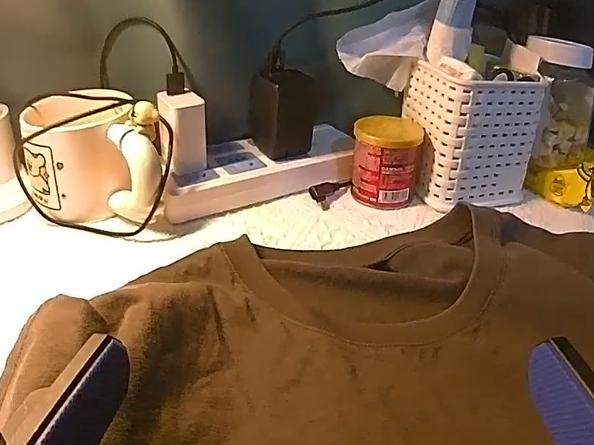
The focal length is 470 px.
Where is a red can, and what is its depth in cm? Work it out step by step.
Location: (386, 163)
Endpoints: (386, 209), (389, 115)
Size in pixels = √((389 - 386)² + (209 - 115)²) = 94 px
True size ≈ 7.9 cm
Depth = focal length × true size / size in pixels = 470 × 7.9 / 94 = 39.5 cm
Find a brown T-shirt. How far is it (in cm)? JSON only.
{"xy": [371, 427], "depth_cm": 20.4}
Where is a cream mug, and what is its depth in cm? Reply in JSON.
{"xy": [73, 159], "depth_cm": 30.5}
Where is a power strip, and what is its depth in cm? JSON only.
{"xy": [242, 179], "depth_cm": 36.2}
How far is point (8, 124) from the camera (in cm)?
33.9
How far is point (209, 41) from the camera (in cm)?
34.5
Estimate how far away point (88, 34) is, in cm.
33.6
